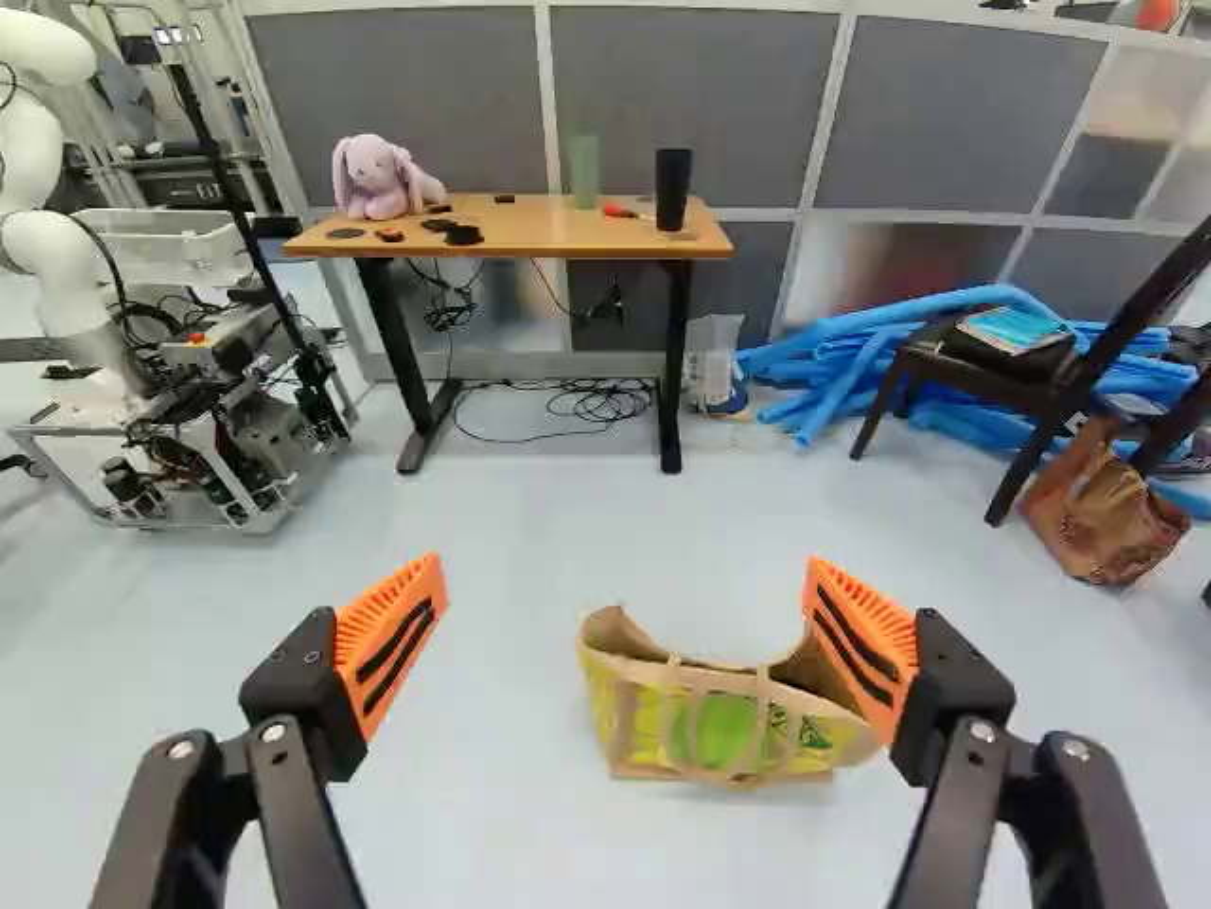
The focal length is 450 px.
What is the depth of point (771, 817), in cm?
81.3
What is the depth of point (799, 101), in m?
1.296
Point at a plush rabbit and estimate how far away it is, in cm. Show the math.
Pixel: (381, 184)
Edges: (333, 177), (432, 177)
Size in pixels = 432 - 333 = 99 px
Physical size: about 24.8 cm
Depth = focal length * physical size / size in pixels = 450 * 24.8 / 99 = 112.7 cm
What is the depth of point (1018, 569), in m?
1.221
